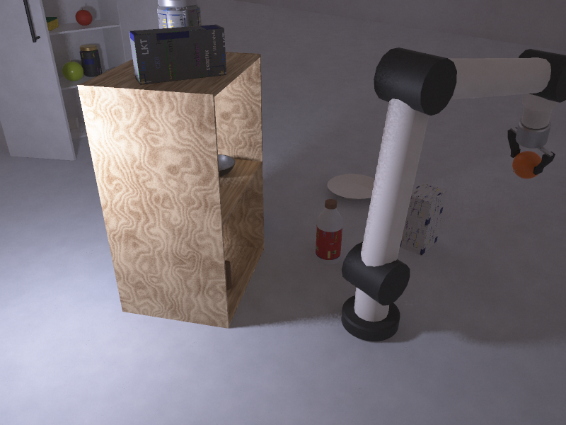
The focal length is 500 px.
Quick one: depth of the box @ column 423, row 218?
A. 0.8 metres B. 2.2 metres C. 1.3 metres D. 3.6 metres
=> C
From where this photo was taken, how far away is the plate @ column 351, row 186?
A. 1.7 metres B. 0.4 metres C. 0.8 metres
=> A
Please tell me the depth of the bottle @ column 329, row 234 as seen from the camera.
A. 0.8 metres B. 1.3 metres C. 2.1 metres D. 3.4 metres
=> B
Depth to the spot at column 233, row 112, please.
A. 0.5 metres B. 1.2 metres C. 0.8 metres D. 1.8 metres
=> B
